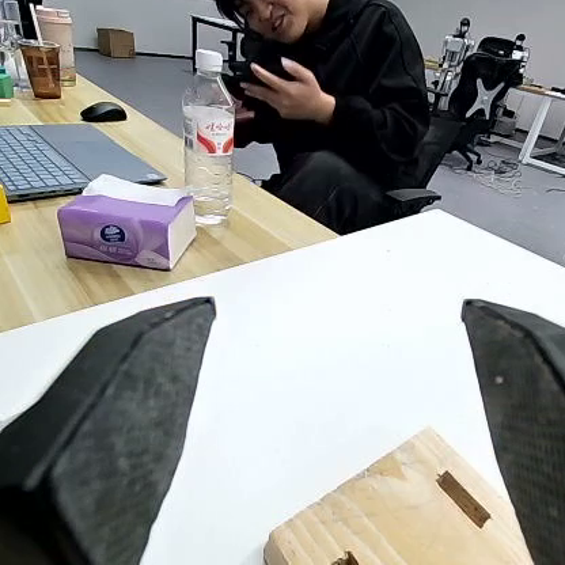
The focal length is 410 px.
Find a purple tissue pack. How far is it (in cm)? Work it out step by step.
Pixel: (105, 228)
Edges: (125, 263), (126, 199)
Apparent size = √((126 − 125)² + (263 − 199)²) = 64 px
True size ≈ 7.3 cm
Distance from the camera = focal length × true size ÷ apparent size = 410 × 7.3 ÷ 64 = 46.8 cm
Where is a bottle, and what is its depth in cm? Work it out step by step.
Pixel: (208, 103)
Edges: (208, 50), (208, 224)
Apparent size = 224 − 50 = 174 px
True size ≈ 22.2 cm
Distance from the camera = focal length × true size ÷ apparent size = 410 × 22.2 ÷ 174 = 52.3 cm
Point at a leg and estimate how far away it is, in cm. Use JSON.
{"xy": [322, 185], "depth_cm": 87.9}
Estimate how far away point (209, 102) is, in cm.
52.1
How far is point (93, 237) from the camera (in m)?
0.46
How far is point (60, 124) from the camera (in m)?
0.84
